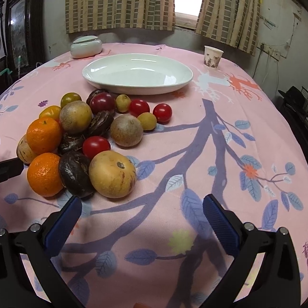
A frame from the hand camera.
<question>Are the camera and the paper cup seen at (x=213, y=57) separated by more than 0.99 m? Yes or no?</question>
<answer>No.</answer>
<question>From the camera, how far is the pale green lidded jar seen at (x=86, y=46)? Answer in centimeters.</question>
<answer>40.9 cm.</answer>
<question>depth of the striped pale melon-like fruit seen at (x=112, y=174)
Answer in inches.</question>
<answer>4.5 in.</answer>
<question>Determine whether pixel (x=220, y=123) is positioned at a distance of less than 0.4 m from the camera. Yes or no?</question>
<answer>Yes.</answer>
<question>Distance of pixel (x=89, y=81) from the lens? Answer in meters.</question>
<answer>0.226 m.</answer>
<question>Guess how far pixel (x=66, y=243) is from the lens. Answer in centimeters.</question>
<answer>9.7 cm.</answer>
